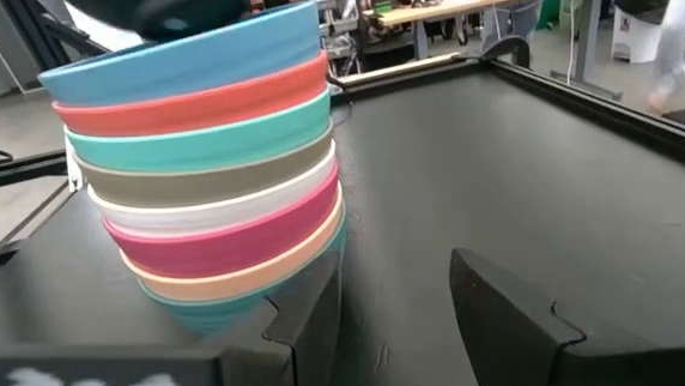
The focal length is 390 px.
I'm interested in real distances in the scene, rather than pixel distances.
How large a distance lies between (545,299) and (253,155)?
14.6 centimetres

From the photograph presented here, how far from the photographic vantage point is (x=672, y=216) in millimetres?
277

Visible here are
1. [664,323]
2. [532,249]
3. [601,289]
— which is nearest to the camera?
[664,323]

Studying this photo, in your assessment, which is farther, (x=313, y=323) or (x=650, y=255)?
(x=650, y=255)

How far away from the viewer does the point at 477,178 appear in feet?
1.20

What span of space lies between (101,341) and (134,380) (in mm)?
308

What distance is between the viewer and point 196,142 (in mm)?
172

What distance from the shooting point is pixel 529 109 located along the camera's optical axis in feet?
1.54

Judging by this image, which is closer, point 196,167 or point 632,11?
point 196,167

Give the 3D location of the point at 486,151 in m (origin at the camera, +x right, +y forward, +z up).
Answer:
(0.155, 0.405, 0.044)

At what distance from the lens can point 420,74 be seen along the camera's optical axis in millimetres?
634

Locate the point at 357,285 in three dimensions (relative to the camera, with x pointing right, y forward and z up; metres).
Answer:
(0.011, 0.282, -0.068)

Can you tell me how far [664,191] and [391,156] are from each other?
25.1cm

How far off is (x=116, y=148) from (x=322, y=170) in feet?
0.33

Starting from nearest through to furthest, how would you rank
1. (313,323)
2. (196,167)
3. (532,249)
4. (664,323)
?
(313,323) < (196,167) < (664,323) < (532,249)

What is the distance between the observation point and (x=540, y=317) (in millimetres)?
63

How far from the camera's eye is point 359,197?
376 mm

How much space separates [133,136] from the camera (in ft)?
0.56

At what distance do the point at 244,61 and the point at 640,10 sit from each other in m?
3.50

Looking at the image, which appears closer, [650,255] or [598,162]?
[650,255]

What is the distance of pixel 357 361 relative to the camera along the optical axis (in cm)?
23.0

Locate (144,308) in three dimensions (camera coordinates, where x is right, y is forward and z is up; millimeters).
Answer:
(-154, 302, -90)

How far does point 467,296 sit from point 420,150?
0.36 metres
